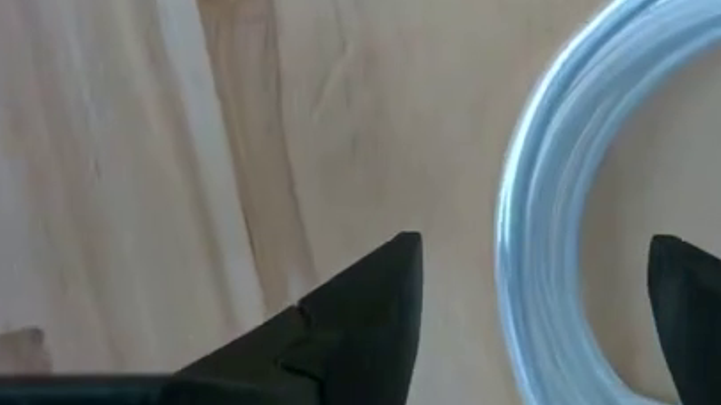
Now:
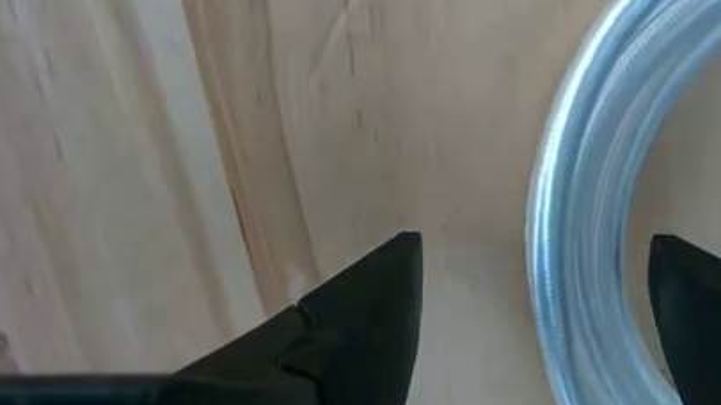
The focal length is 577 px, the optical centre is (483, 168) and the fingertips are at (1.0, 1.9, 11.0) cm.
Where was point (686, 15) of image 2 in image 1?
[624, 60]
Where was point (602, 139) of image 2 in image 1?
[559, 158]
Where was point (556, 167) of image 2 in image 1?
[515, 184]
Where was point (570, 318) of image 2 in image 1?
[531, 319]
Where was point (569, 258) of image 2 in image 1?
[528, 262]
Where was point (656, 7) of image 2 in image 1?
[595, 55]
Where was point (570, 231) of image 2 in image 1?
[529, 238]
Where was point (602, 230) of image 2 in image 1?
[558, 240]
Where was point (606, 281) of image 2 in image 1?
[561, 285]
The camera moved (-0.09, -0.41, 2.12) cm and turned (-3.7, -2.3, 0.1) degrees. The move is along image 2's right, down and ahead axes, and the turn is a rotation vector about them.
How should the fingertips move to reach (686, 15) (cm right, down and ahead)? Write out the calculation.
Match in image 1: (624, 60)
Lens distortion: small
Corrected for the turn = (624, 60) rotated by (3.7, 2.3, -0.1) degrees = (651, 19)
Parallax in x = 651 - 686 = -35 px
Pixels from centre = 651 - 483 = 168 px
Depth = (focal length * move right - pixels from centre * move ahead) / parallax = (577 * (-0.09) - 168 * 2.12) / (-35) = (-51.93 - 356.16) / (-35) = -408.09 / (-35) = 11.7 cm
Right of the camera = (x - centre x) * depth / focal length = (686 - 483) * 11.7 / 577 = 4.1 cm
Down from the camera = (y - centre y) * depth / focal length = (15 - 168) * 11.7 / 577 = -3.1 cm
Offset = (right, down, depth) - fingertips = (4.1, -3.1, 11.7) - (1.0, 1.9, 11.0) = (3.1, -5.0, 0.7) cm
Between the fingers? no
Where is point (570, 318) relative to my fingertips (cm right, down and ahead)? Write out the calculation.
Match in image 1: (531, 319)
Lens distortion: small
Corrected for the turn = (531, 319) rotated by (3.7, 2.3, -0.1) degrees = (554, 280)
Parallax in y = 280 - 318 = -38 px
Pixels from centre = 280 - 168 = 112 px
Depth = (focal length * move down - pixels from centre * move ahead) / parallax = (577 * (-0.41) - 112 * 2.12) / (-38) = (-236.57 - 237.44) / (-38) = -474.01 / (-38) = 12.5 cm
Right of the camera = (x - centre x) * depth / focal length = (570 - 483) * 12.5 / 577 = 1.9 cm
Down from the camera = (y - centre y) * depth / focal length = (318 - 168) * 12.5 / 577 = 3.2 cm
Offset = (right, down, depth) - fingertips = (1.9, 3.2, 12.5) - (1.0, 1.9, 11.0) = (0.9, 1.3, 1.5) cm
Between the fingers? no
